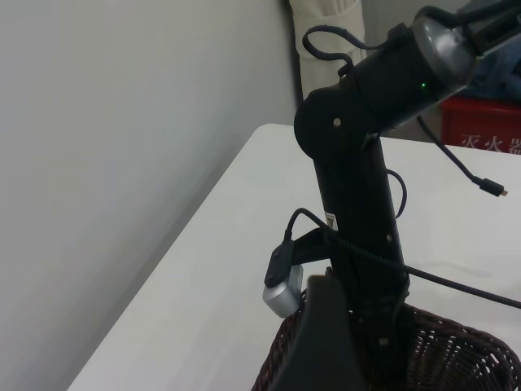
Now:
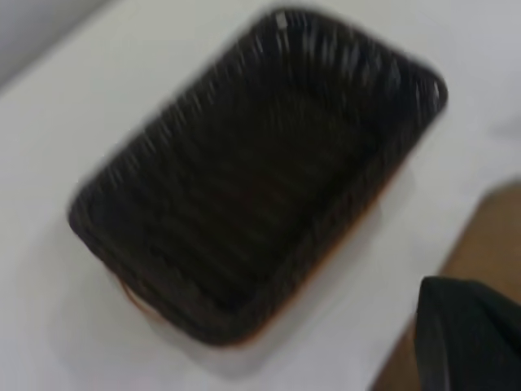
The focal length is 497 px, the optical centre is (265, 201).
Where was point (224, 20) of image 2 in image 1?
[254, 307]
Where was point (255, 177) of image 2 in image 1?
out of view
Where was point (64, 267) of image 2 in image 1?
out of view
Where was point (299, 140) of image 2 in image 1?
out of view
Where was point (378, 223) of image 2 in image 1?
out of view
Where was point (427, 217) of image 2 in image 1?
out of view
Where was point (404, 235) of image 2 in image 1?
out of view
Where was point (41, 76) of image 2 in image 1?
out of view
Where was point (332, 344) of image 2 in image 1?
out of view
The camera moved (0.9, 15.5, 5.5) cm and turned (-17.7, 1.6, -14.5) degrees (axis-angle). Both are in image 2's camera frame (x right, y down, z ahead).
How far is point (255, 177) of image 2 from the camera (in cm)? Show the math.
Same point in image 1: out of view, so can't triangulate
Estimated depth ≈ 51.9 cm
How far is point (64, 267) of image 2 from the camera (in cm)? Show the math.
Same point in image 1: out of view, so can't triangulate
Estimated depth ≈ 51.0 cm
